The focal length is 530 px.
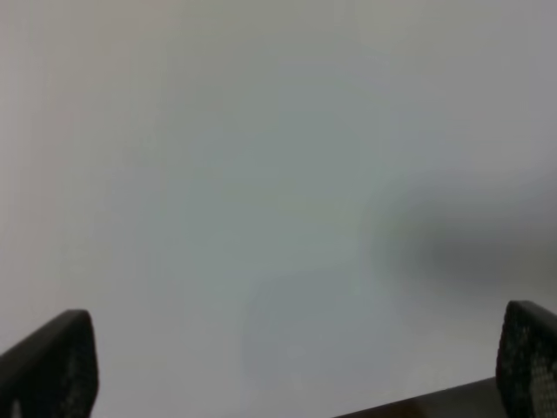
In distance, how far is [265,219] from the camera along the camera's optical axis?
319 mm

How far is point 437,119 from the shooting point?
1.056ft

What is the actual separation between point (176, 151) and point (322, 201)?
91mm

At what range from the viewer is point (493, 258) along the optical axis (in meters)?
0.345

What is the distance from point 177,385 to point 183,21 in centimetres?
21.7

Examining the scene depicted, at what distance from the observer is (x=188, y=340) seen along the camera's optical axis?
0.327m

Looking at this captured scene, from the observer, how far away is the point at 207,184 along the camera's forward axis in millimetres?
312

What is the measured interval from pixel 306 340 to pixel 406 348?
6.6cm

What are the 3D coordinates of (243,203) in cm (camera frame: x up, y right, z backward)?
(0.5, -2.2, -31.6)

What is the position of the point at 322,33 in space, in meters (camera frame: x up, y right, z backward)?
(0.103, 0.025, -0.307)

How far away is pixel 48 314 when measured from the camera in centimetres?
31.4

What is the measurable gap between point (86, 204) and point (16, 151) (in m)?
0.046

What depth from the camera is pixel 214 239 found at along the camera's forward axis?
0.317m

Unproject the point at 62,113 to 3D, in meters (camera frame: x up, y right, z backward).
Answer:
(0.055, -0.121, -0.297)

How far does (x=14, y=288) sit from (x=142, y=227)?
0.081m

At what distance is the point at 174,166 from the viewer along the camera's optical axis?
0.308 meters

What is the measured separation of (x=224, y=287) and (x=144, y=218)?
64 mm

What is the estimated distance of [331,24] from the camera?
1.008 ft
